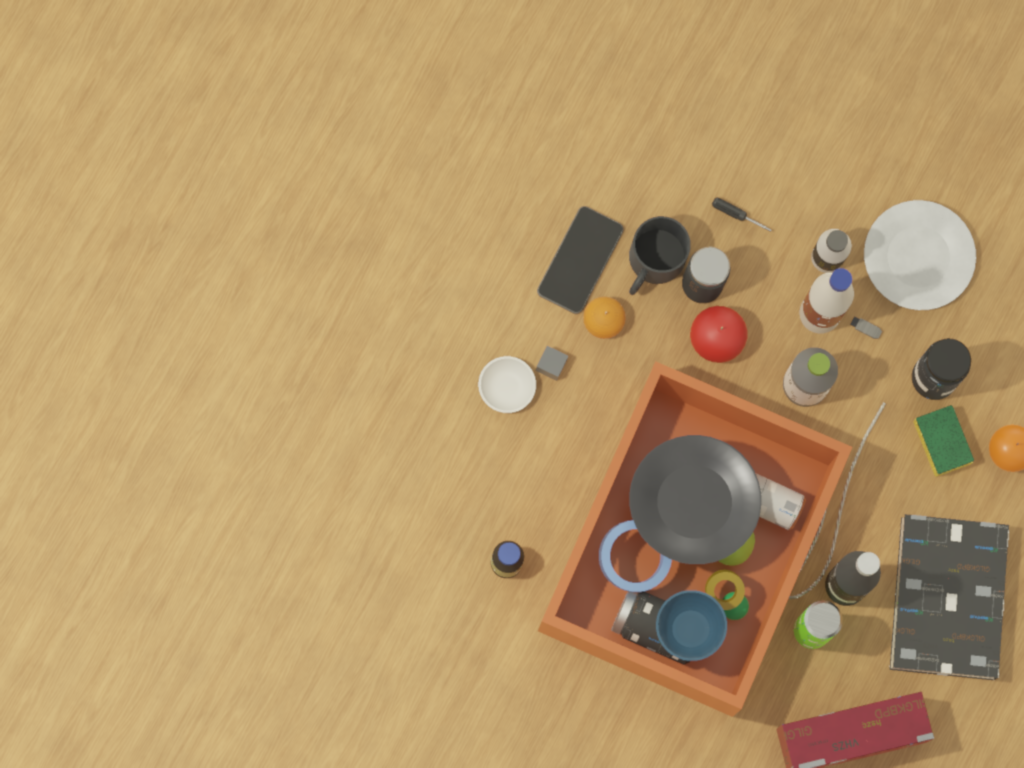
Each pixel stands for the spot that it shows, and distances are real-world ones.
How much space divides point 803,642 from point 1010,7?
99.6 centimetres

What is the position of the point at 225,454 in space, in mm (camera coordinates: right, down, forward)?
(-407, 100, 5018)

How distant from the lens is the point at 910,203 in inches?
201.23

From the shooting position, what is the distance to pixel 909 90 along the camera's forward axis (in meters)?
5.158

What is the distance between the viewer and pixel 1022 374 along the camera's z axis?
16.689 feet

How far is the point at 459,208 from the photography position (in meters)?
5.098

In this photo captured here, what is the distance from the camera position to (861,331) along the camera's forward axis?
5082 millimetres

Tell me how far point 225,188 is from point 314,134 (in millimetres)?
151

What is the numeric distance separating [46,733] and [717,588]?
96.5cm

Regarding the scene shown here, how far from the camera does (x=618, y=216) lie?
16.751ft

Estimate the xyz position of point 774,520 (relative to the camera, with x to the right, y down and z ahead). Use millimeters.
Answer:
(369, 192, 4970)

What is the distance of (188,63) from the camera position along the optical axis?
5.121m

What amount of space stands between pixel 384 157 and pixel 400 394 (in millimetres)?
349

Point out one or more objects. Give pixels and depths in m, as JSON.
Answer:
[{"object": "mug", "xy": [658, 251], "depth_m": 5.094}, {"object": "jar", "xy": [706, 275], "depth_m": 4.968}]

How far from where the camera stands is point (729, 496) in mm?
4943
